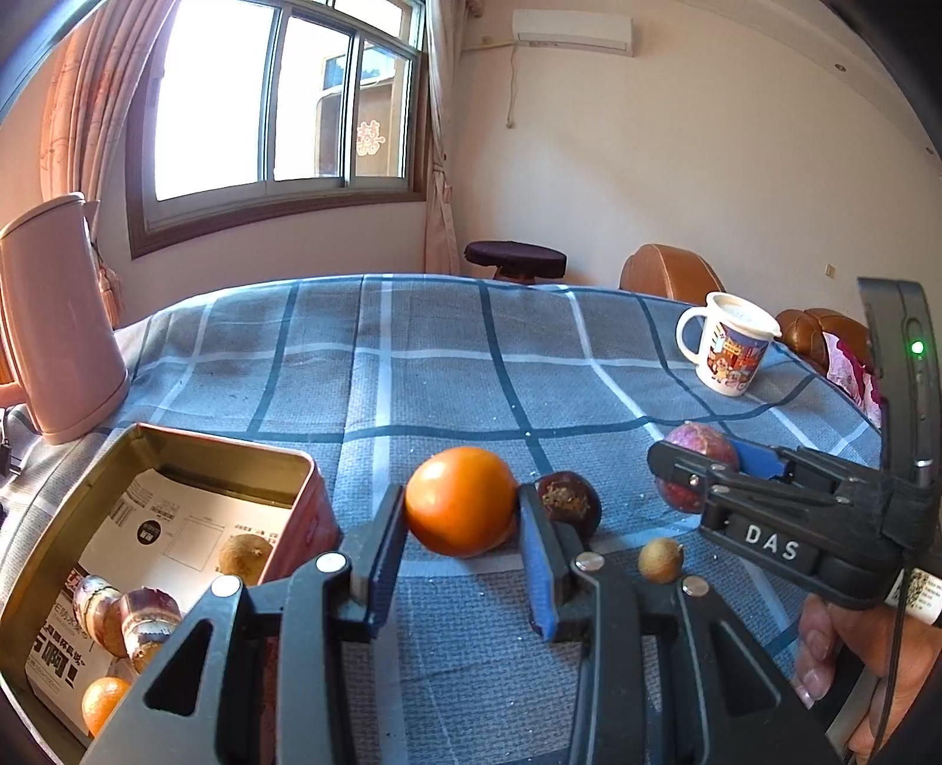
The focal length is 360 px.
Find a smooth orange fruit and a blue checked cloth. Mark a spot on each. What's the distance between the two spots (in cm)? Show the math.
Smooth orange fruit: pixel (463, 492), depth ≈ 10.2 cm
Blue checked cloth: pixel (371, 375), depth ≈ 28.7 cm
Gap across the image ≈ 8.8 cm
Depth gap = 28.7 - 10.2 = 18.5 cm
Distance = √(gap across the image² + depth gap²) = √(8.8² + 18.5²) = 20.5 cm
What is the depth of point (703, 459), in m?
0.13
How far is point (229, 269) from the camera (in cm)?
99.6
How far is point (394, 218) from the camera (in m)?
1.83
